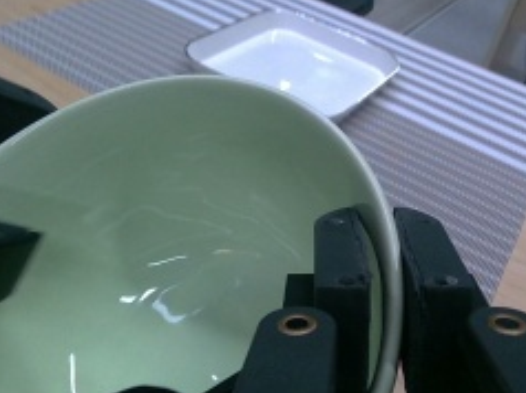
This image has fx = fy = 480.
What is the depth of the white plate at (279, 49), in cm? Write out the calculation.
True size: about 14.8 cm
Opposite edges: (220, 30), (374, 90)
Apparent size = sqrt((374 - 220)^2 + (90 - 30)^2) = 165 px
Depth = focal length * true size / apparent size = 480 * 14.8 / 165 = 43.1 cm
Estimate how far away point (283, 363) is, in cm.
6.0
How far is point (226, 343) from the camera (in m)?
0.149
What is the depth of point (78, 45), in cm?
40.3
